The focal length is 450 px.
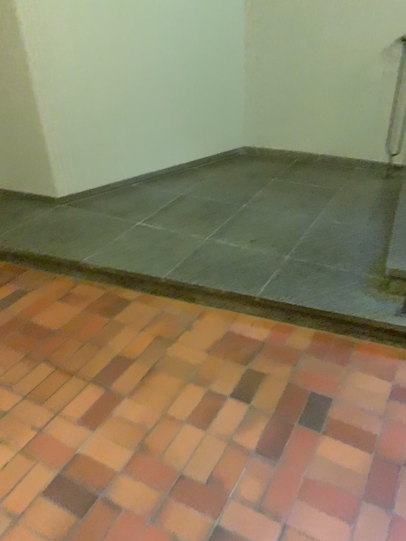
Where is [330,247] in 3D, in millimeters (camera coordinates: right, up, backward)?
(780, 106, -2750)

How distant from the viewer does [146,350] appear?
2254 mm

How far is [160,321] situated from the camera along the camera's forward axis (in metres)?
2.45

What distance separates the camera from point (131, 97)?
3496mm

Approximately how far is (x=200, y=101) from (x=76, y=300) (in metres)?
2.20

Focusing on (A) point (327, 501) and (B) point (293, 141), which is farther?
(B) point (293, 141)

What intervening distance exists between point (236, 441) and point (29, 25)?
108 inches

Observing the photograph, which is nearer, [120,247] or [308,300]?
[308,300]

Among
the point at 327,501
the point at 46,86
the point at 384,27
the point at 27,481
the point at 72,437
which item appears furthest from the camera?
the point at 384,27

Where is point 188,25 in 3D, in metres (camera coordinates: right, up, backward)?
(-0.11, 1.89, -3.57)

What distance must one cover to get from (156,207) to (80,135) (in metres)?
0.78

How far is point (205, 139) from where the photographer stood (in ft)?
13.5

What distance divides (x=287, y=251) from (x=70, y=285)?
1345mm

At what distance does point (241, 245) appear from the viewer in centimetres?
281

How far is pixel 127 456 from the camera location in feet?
5.69

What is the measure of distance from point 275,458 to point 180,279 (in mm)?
1129

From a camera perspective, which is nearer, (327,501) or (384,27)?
(327,501)

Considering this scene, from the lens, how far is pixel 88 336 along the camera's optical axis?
237 cm

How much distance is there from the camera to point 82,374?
213cm

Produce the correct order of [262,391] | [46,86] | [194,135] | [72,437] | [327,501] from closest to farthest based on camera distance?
[327,501] → [72,437] → [262,391] → [46,86] → [194,135]

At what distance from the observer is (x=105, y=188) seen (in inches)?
144

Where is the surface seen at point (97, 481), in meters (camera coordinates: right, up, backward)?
(-0.38, -0.79, -1.65)

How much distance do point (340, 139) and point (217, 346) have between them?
251cm
